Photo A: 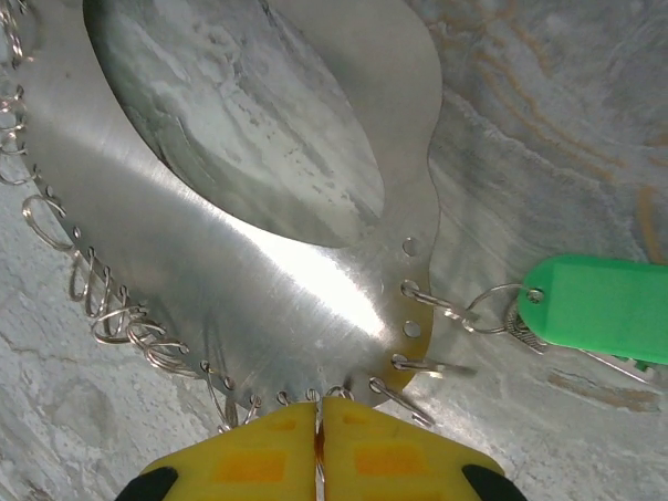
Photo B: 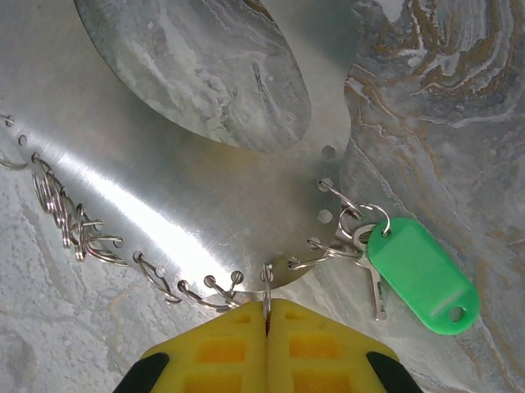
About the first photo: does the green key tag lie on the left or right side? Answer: right
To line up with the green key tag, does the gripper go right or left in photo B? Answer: right
